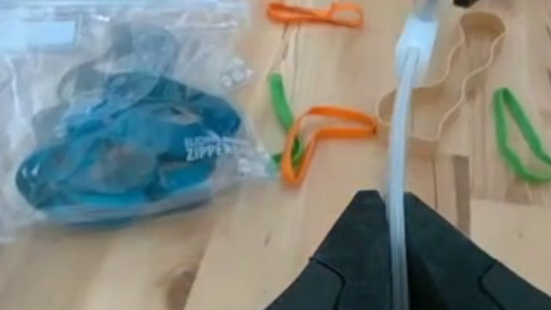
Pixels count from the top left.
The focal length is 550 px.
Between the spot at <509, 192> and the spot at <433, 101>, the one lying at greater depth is the spot at <433, 101>.
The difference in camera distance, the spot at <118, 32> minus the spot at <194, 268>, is 0.060 m.
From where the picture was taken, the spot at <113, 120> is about 0.284 m away.
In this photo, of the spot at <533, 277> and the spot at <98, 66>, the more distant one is the spot at <98, 66>.
